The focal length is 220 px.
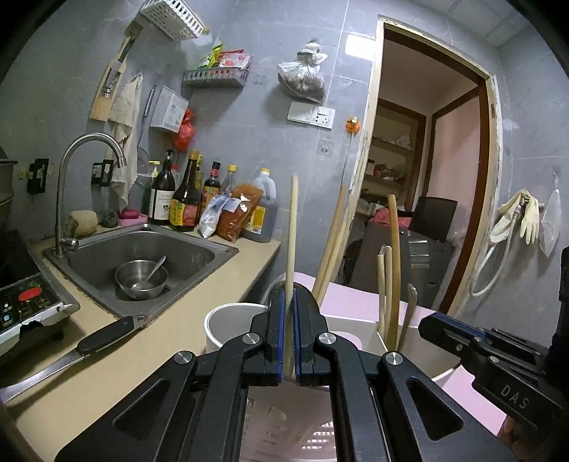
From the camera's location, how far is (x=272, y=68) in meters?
0.702

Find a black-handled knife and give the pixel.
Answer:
(103, 338)

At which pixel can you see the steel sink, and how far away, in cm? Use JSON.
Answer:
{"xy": [213, 252], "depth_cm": 56.6}

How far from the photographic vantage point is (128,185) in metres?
0.528

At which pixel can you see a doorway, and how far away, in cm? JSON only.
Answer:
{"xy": [427, 178], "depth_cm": 168.0}

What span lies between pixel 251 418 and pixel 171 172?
0.766 meters

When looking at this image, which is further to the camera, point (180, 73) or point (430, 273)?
point (430, 273)

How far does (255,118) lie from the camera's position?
2.484 ft

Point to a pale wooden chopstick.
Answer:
(292,227)

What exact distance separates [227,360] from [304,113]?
847 millimetres

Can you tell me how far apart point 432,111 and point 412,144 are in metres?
0.468

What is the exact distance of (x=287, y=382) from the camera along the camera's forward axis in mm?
89

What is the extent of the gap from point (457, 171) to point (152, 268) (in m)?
1.888

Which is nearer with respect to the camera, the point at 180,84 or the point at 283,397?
the point at 283,397

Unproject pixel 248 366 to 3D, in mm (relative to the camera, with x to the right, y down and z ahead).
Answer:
(-13, 45, 68)

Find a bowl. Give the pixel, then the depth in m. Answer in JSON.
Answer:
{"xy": [141, 283], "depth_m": 0.535}

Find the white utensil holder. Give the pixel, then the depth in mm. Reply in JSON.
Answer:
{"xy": [221, 323], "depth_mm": 127}

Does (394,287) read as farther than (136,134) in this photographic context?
No

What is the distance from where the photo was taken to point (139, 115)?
527 mm

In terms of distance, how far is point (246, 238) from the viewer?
759 mm

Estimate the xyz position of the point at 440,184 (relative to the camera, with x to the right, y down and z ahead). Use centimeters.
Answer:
(128.7, -45.8, 145.0)

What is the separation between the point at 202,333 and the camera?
0.845 ft

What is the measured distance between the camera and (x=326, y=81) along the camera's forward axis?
0.693 m
